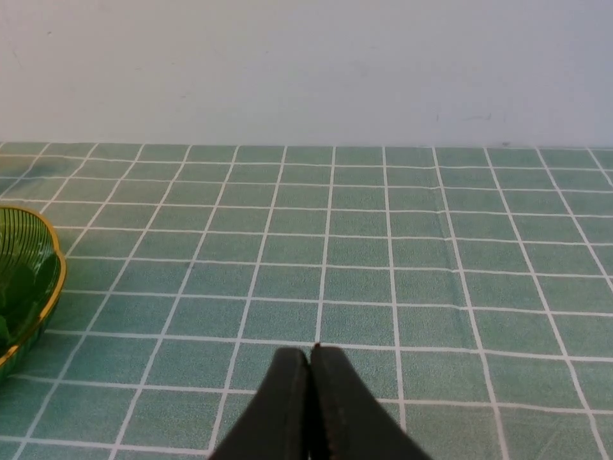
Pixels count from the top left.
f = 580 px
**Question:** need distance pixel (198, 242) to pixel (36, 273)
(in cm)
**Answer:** 11.8cm

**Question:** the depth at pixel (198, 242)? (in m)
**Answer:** 0.430m

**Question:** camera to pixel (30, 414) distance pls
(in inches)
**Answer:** 12.0in

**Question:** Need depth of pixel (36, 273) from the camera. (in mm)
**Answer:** 348mm

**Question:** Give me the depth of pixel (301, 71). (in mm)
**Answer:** 516mm

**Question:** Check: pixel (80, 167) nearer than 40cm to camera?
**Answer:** no

